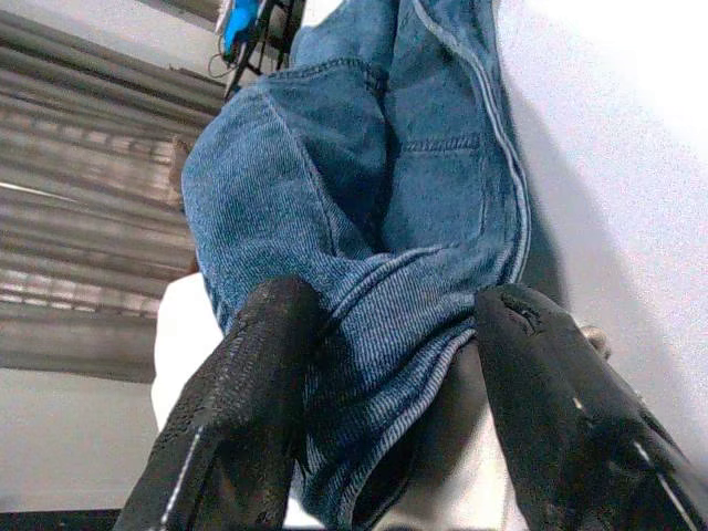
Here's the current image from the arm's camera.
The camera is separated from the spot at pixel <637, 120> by 13.2 cm.
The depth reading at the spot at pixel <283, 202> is 14.2 cm.
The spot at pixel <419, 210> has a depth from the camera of 19.4 cm.
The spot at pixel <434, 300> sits 10.7 cm from the camera.
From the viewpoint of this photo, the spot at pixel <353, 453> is 8.9 cm away.
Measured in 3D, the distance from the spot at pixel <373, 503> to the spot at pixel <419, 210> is 12.5 cm.
